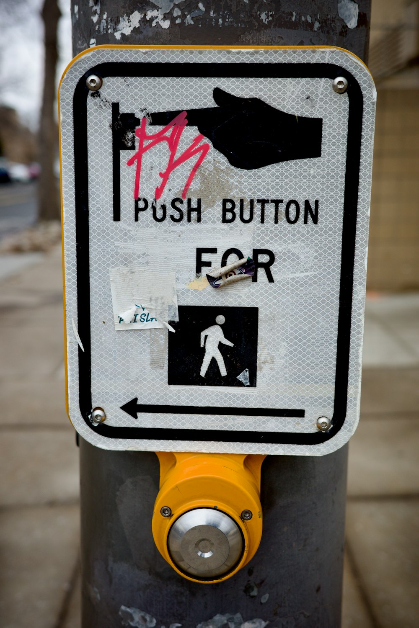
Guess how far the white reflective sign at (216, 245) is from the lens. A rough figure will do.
About 0.67 m.

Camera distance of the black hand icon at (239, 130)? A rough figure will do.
About 0.66 m.

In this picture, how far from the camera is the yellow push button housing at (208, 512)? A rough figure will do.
About 0.67 m.

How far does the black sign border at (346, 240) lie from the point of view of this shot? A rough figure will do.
About 0.66 m.

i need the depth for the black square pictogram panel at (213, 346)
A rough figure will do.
About 0.69 m.

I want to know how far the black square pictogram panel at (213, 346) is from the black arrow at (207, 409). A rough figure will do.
About 0.05 m.

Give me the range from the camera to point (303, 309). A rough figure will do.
About 0.68 m.

